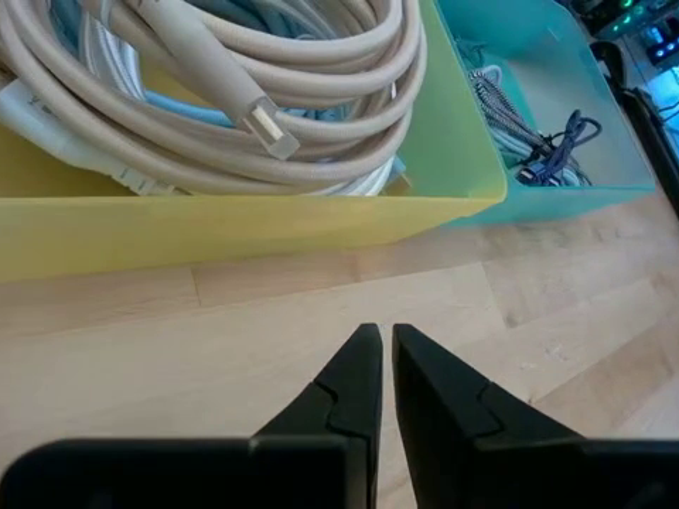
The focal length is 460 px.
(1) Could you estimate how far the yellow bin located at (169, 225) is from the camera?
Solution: The camera is 133 millimetres from the yellow bin located at (169, 225).
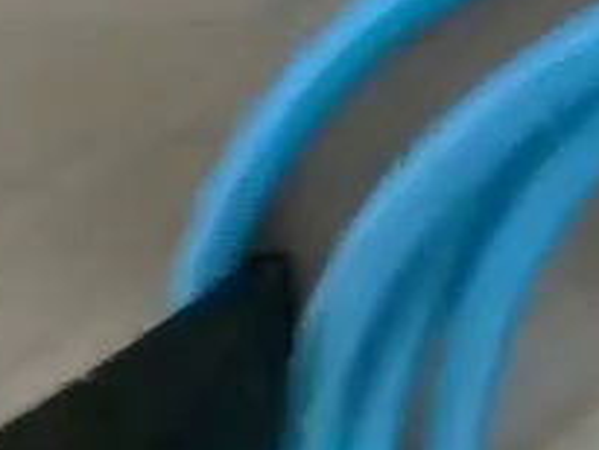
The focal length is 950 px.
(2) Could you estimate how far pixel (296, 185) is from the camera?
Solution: The camera is 88 millimetres from pixel (296, 185).
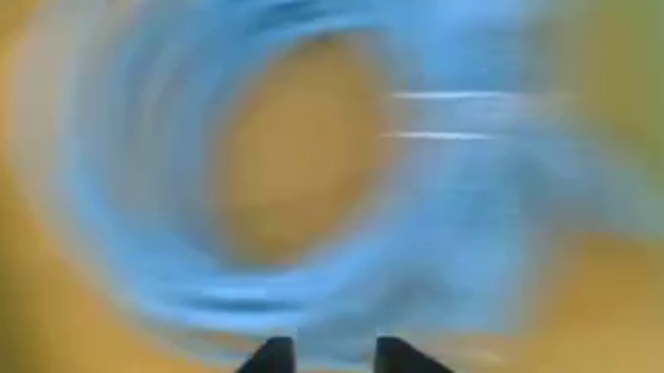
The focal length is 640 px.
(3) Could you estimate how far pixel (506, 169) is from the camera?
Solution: The camera is 229 millimetres from pixel (506, 169).
